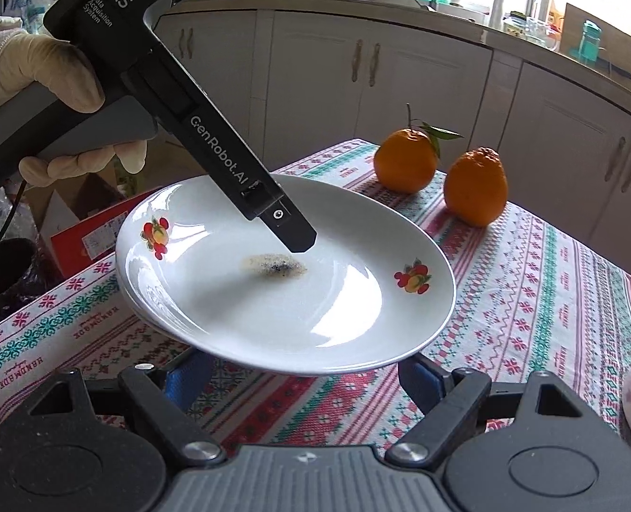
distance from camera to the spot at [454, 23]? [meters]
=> Depth: 0.755 meters.
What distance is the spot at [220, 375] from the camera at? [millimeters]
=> I'd estimate 204 millimeters.
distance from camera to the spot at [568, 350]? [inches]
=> That's 10.0 inches.
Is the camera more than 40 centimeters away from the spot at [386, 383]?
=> No.
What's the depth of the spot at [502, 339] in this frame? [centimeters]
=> Depth: 25.7 centimeters.
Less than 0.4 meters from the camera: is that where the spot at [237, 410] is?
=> Yes.
